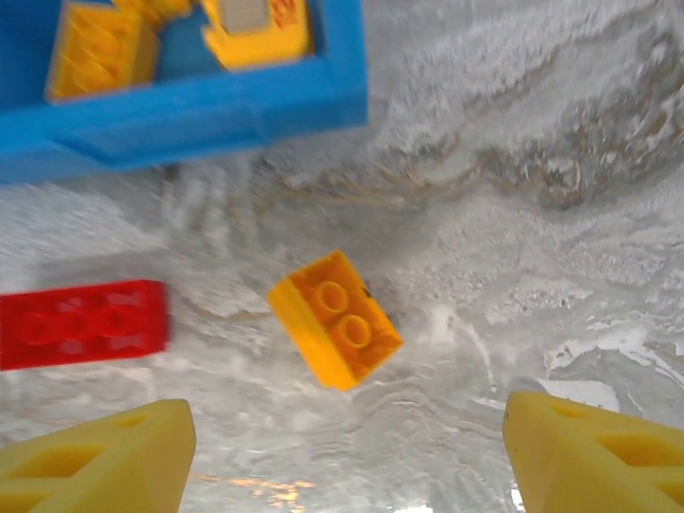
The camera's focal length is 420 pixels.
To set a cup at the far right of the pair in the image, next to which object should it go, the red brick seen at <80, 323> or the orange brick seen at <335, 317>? The orange brick
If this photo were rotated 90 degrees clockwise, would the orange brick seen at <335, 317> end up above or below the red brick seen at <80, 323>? Below
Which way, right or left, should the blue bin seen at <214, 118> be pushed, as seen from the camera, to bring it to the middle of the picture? Right
